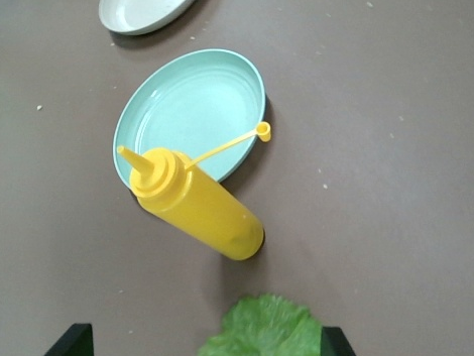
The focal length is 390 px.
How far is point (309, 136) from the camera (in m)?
0.399
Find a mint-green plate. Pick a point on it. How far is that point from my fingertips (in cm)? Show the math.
Where the fingertips would meet: at (211, 335), depth ≈ 16.4 cm
Mint-green plate: at (204, 100), depth ≈ 47.4 cm
Forward = object depth - fingertip depth = 47.4 - 16.4 = 31.0 cm
Right of the fingertips ≈ -2.9 cm
Down from the fingertips ≈ -17.3 cm
Straight-line distance = √(forward² + right² + down²) = √(31.0² + (-2.9)² + (-17.3)²) = 35.6 cm
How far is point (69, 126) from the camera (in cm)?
57.7
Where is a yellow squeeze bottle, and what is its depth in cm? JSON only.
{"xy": [171, 189], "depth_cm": 25.3}
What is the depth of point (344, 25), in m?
0.437
